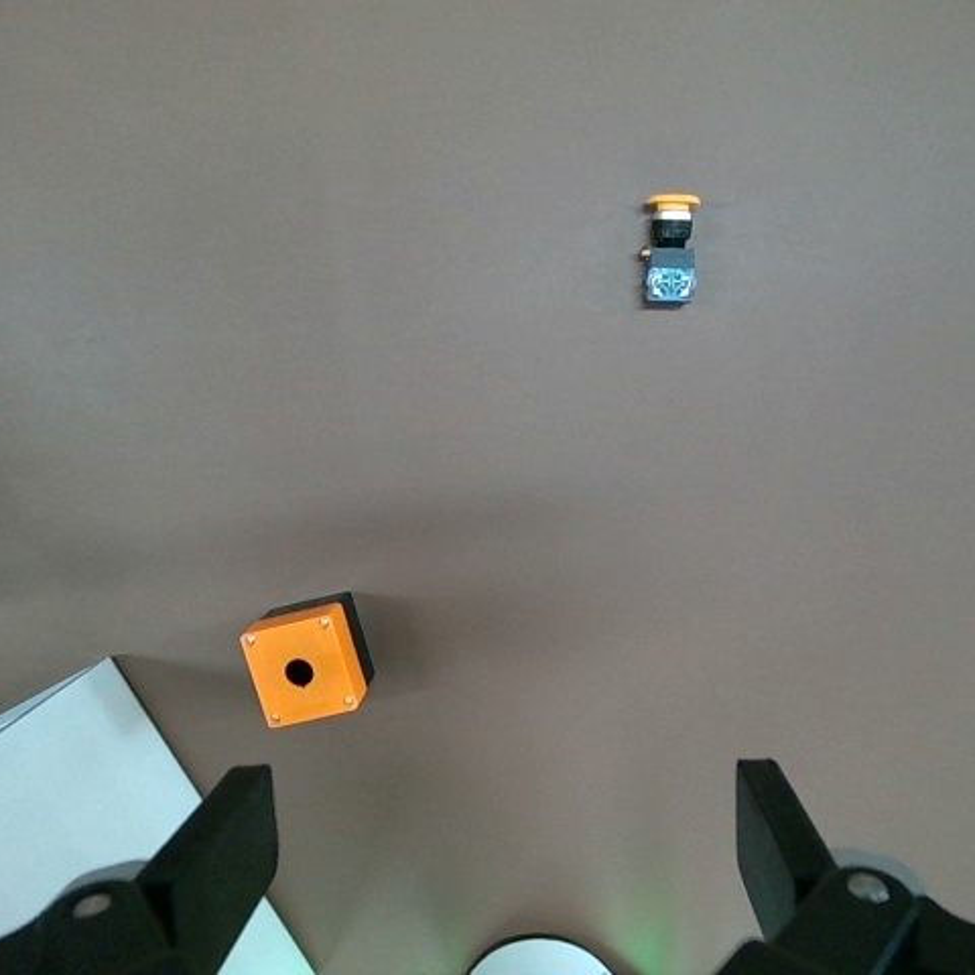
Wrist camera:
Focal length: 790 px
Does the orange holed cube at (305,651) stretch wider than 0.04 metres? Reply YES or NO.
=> YES
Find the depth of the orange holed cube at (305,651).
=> 0.589 metres
